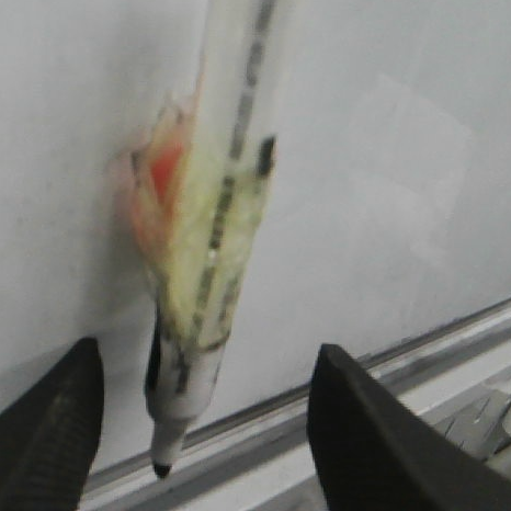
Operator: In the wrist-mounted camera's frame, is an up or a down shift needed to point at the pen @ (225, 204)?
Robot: up
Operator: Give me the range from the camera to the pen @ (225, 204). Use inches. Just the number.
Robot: 3.5
